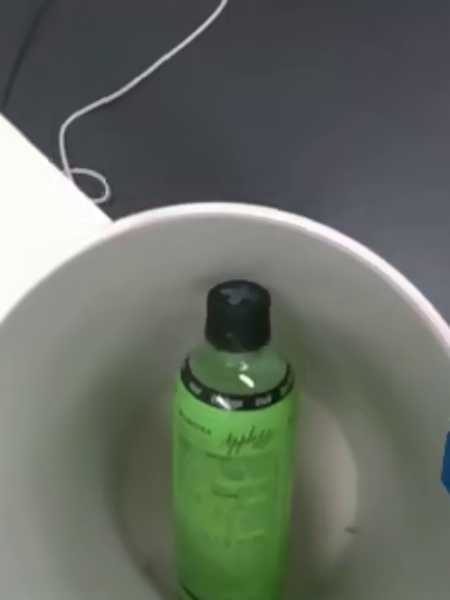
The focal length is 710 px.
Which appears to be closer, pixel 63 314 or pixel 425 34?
pixel 63 314

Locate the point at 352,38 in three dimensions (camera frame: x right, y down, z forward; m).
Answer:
(0.257, -0.530, 1.409)

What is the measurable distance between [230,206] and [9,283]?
0.299 m

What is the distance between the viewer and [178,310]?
0.372m

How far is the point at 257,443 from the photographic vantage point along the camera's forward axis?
340mm

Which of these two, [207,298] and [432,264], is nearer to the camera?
[207,298]

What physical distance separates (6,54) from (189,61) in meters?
0.408

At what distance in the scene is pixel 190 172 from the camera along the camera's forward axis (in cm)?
135.0

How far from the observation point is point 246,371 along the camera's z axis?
0.336 meters

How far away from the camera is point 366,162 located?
1.324 meters

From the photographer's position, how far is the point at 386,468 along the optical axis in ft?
1.265

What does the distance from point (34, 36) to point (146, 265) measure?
135.5 centimetres

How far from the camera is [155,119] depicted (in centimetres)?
139.5

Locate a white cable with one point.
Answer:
(210, 17)

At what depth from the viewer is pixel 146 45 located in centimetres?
145.3

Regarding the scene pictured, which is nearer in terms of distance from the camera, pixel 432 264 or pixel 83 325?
pixel 83 325

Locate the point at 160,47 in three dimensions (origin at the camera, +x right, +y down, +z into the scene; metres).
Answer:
(-0.136, -0.533, 1.450)

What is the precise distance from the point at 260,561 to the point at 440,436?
142mm
